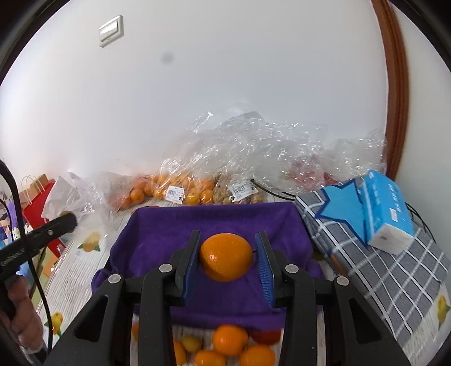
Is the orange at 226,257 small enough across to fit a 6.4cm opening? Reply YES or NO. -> YES
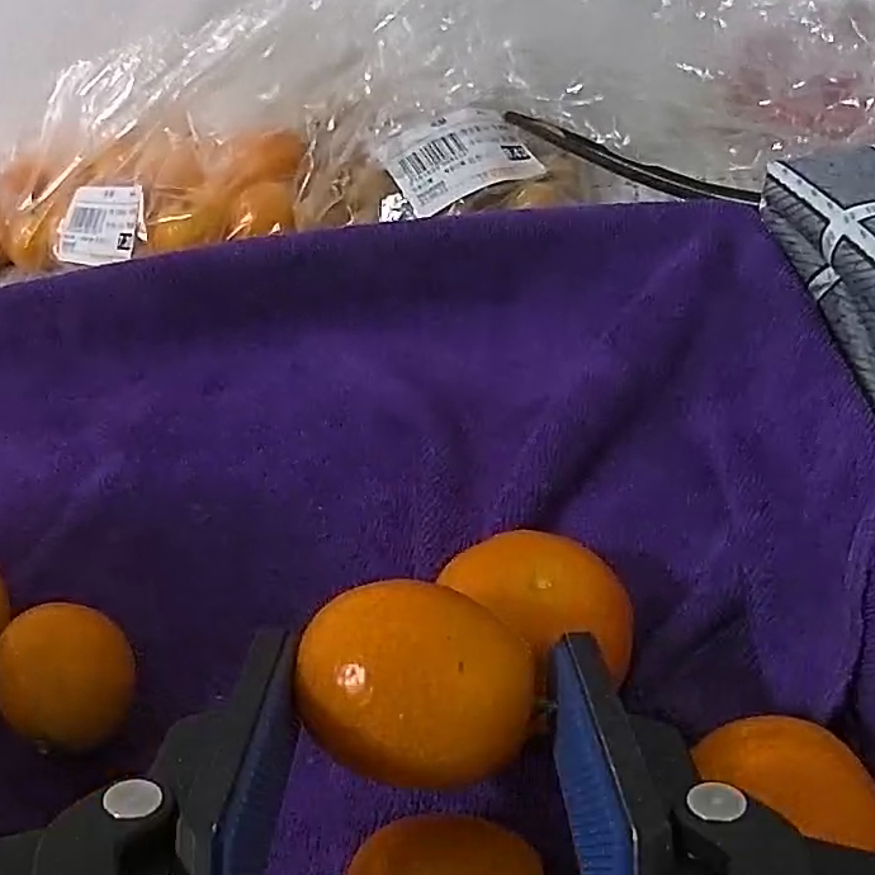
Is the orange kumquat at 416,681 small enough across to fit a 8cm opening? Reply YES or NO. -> YES
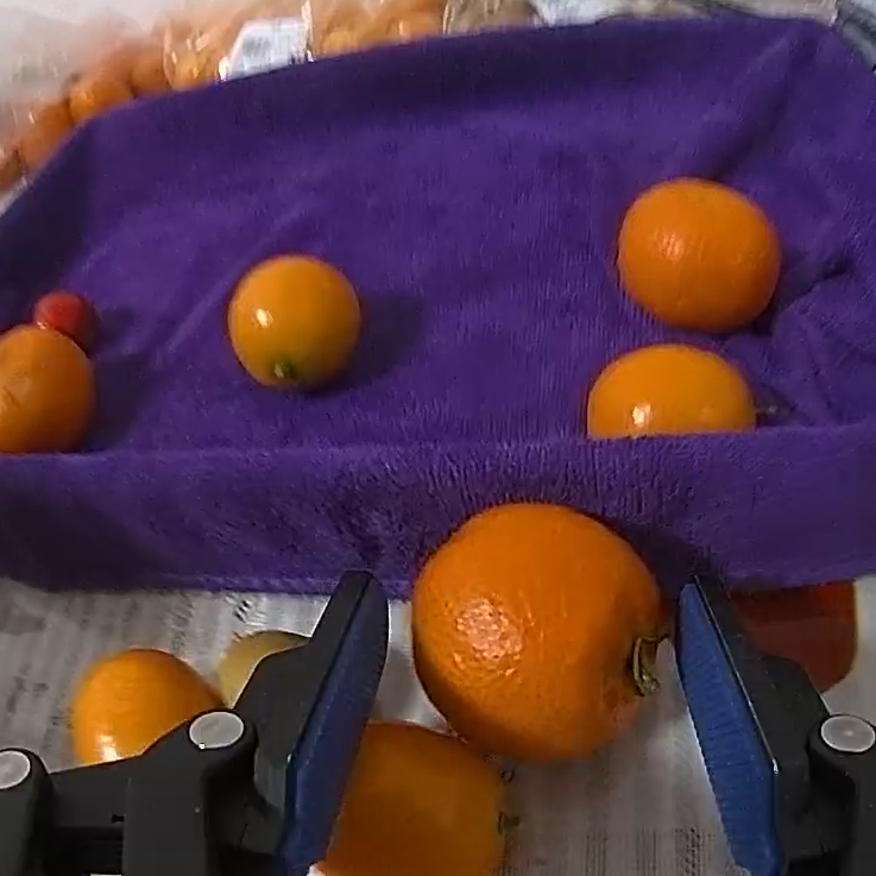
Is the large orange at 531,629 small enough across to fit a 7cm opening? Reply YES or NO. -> YES
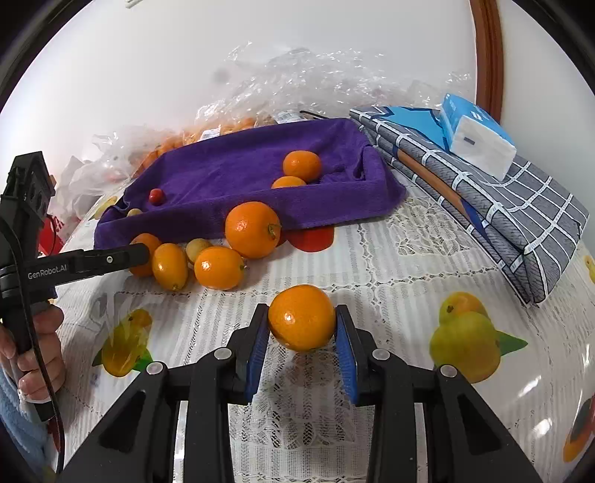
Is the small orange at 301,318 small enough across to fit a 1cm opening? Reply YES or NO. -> NO
